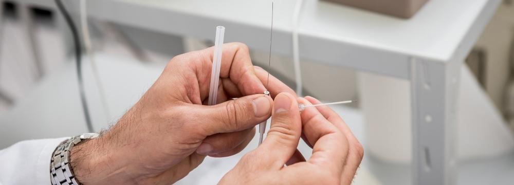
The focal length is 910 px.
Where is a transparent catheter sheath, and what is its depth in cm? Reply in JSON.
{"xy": [216, 65], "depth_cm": 75.8}
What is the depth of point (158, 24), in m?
0.94
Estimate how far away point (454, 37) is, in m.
0.83
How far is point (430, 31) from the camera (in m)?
0.85
